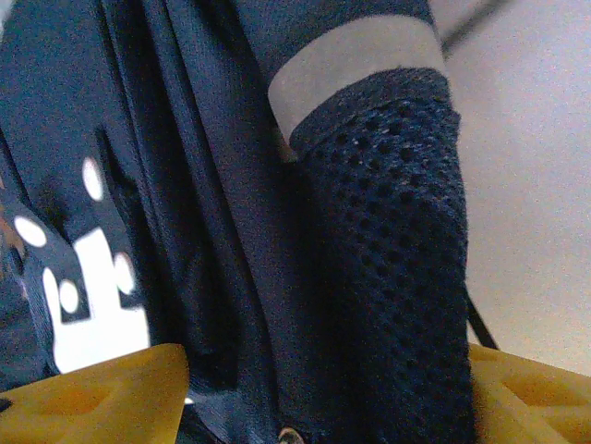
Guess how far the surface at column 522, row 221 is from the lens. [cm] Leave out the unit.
9.3
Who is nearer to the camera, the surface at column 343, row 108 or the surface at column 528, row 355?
surface at column 343, row 108
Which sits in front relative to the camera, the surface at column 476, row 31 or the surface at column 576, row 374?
surface at column 576, row 374
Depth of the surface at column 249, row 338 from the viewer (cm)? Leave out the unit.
8.1
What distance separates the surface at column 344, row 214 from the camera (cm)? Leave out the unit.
6.4
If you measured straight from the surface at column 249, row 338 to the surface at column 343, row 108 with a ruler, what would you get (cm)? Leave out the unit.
5.2
